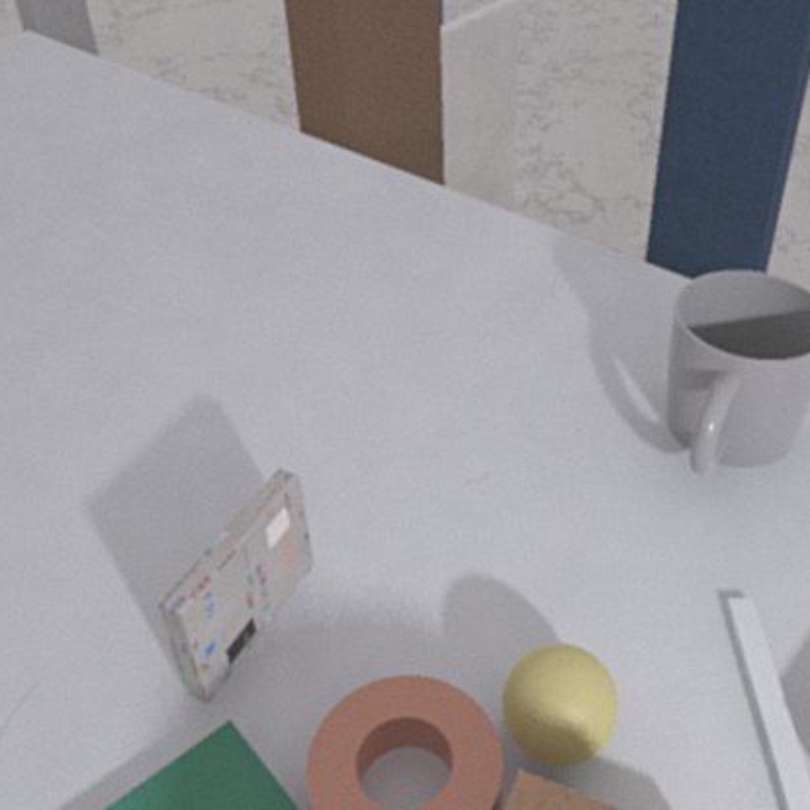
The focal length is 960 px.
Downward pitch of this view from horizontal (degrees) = 41
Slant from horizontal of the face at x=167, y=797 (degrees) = 0
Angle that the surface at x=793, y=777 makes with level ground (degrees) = 1
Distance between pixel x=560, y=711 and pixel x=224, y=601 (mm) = 124
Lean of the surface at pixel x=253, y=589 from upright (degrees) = 0
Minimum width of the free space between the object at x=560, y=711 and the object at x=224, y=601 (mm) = 100
